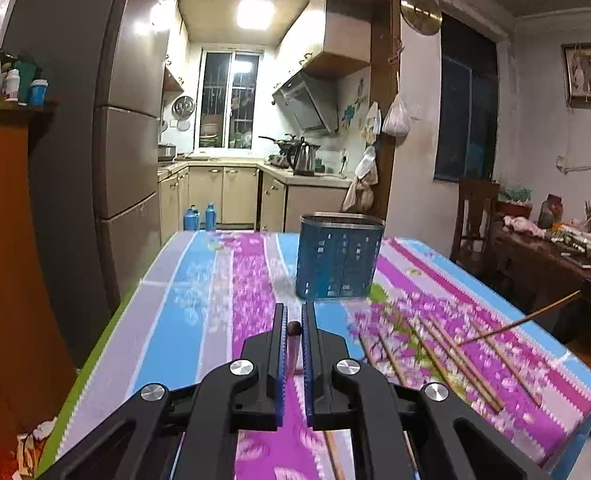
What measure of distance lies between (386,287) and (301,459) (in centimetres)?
42.1

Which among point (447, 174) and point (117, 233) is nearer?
point (117, 233)

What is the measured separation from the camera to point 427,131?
167.1 cm

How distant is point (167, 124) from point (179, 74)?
29.07 inches

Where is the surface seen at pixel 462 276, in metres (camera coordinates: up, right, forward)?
(-0.098, 0.436, 0.660)

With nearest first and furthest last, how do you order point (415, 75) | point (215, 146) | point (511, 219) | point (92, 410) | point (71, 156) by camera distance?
point (92, 410) → point (71, 156) → point (511, 219) → point (415, 75) → point (215, 146)

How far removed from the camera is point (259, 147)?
3642mm

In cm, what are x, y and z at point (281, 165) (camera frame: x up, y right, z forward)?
(62.8, -11.6, 239.0)

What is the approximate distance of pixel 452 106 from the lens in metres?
1.745

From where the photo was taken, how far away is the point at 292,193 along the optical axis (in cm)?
187.8

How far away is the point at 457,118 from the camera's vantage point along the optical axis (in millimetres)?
1790

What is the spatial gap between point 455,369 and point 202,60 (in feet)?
13.062

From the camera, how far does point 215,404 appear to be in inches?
2.44

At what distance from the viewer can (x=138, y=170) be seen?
3.237 ft

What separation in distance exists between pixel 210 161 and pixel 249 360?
3.322 meters

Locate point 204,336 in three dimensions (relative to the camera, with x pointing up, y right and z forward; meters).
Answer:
(-0.140, -0.131, 0.387)

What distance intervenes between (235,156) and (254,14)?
1835 millimetres

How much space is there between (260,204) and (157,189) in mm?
1756

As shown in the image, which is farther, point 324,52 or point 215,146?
point 215,146

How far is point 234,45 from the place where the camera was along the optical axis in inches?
120.85

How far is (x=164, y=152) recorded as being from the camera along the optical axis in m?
2.899

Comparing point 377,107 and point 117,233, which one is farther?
point 377,107

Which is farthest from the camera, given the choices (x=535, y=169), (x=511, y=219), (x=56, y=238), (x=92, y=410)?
(x=535, y=169)
